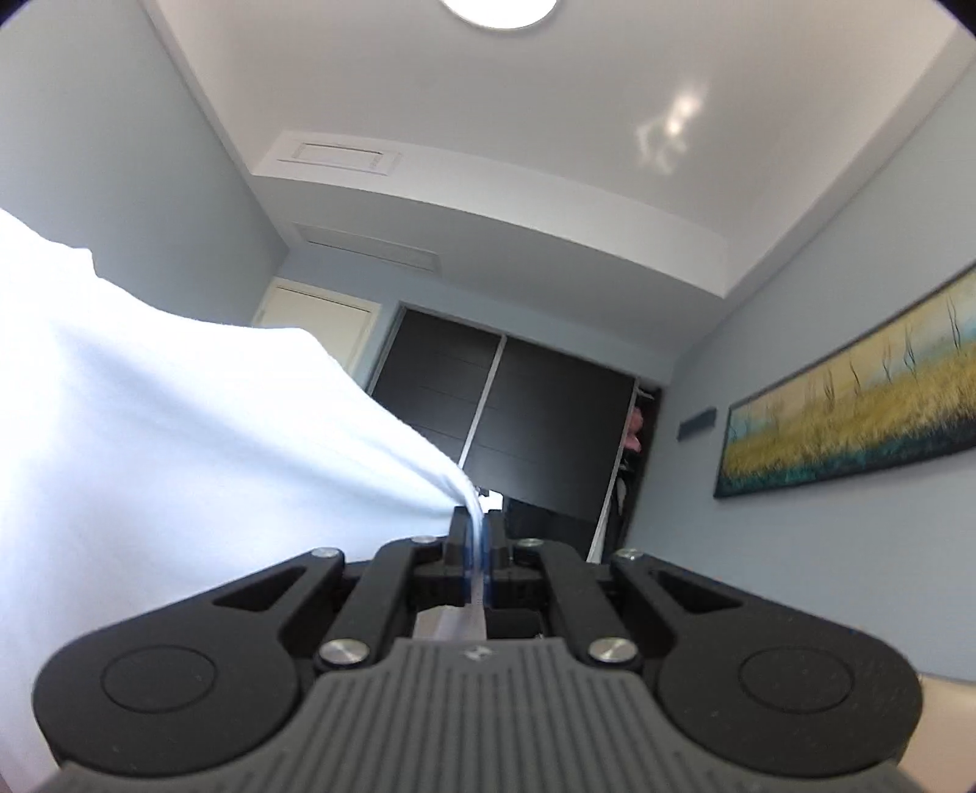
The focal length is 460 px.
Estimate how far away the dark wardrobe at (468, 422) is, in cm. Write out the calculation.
Actual size ≈ 158.2 cm
Opposite edges: (372, 391), (616, 470)
Size in pixels = √((616 − 372)² + (470 − 391)²) = 256 px
Depth = focal length × actual size / size in pixels = 460 × 158.2 / 256 = 284.3 cm
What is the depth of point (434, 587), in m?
0.090
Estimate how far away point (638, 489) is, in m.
2.741
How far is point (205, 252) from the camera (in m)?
2.145
